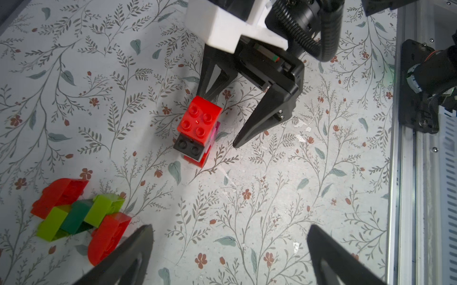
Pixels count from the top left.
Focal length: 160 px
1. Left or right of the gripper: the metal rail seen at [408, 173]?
Right.
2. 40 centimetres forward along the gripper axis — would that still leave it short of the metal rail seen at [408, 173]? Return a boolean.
False
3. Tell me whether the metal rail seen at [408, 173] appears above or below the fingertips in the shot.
Above.
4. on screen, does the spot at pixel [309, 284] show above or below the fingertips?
Below.
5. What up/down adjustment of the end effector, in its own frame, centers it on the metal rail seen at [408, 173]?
8.7 centimetres down.
